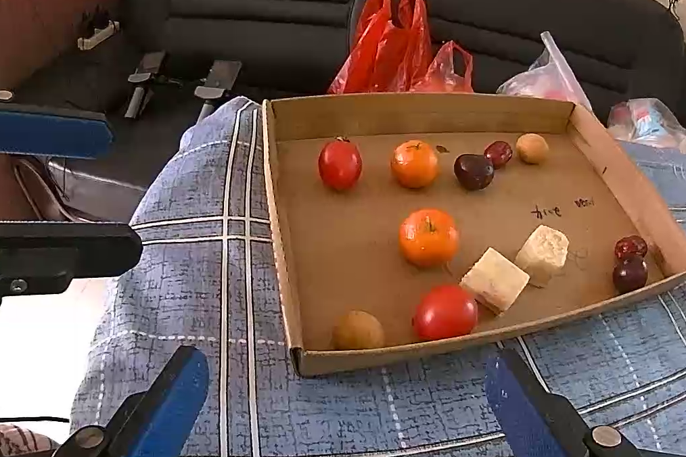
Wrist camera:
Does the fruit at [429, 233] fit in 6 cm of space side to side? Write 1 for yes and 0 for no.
1
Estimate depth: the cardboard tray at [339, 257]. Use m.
about 0.26 m
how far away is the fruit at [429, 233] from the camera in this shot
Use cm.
about 24 cm
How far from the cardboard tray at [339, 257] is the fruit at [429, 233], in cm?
about 6 cm
